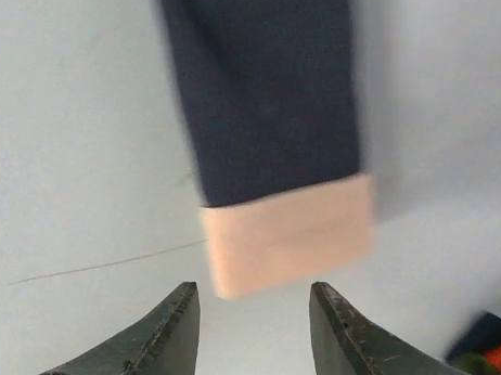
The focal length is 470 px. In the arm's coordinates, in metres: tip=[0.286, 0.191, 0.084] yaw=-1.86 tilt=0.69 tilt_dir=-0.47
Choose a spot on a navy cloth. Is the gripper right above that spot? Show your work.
Navy cloth: at (257, 27)
Spot straight below the gripper: (238, 255)
Gap right in the picture ≈ 0.009 m
Gap up in the picture ≈ 0.091 m
Picture right, in the arm's axes = (cos(yaw), sin(yaw)) = (cos(-1.86), sin(-1.86)) = (-0.285, -0.958)
Picture up, in the arm's axes = (-sin(yaw), cos(yaw)) = (0.958, -0.285)
Move = gap right × picture right + gap up × picture up = 0.009 × (-0.285, -0.958) + 0.091 × (0.958, -0.285) = (0.085, -0.035) m
Goal = tip + move = (0.286, 0.191) + (0.085, -0.035) = (0.371, 0.156) m
Distance to move = √(0.085² + (-0.035)²) = 0.092 m
Lined up (within 0.02 m)? 0.092 ≥ 0.02, so no
